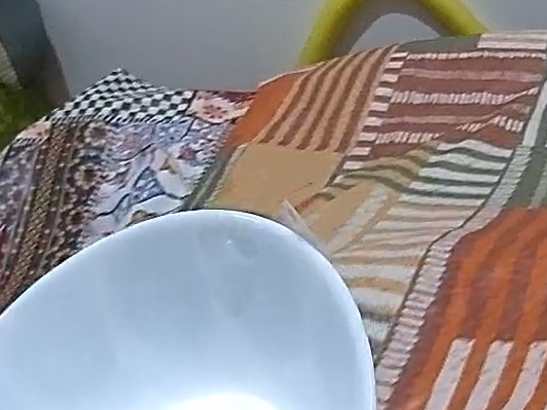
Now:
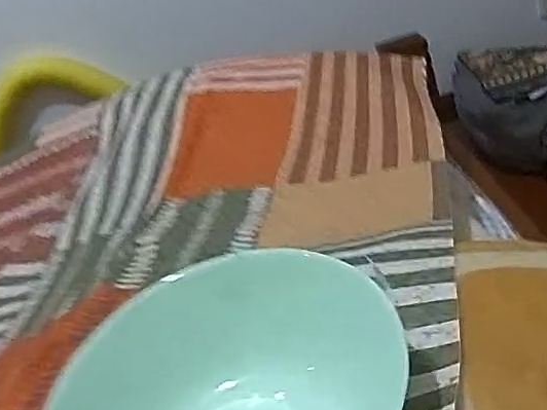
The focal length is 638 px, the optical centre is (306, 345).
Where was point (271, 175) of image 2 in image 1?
out of view
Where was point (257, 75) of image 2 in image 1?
out of view
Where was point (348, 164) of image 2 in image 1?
out of view
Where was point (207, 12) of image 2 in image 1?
out of view
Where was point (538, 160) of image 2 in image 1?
out of view
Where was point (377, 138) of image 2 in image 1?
out of view
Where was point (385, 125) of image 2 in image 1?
out of view
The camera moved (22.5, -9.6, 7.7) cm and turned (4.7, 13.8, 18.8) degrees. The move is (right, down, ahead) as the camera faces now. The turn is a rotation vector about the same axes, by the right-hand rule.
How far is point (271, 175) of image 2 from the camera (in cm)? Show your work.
In image 1: out of view, so can't triangulate
Depth by eye ≈ 49.3 cm
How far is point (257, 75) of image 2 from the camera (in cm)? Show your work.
In image 1: out of view, so can't triangulate
Depth by eye ≈ 61.9 cm
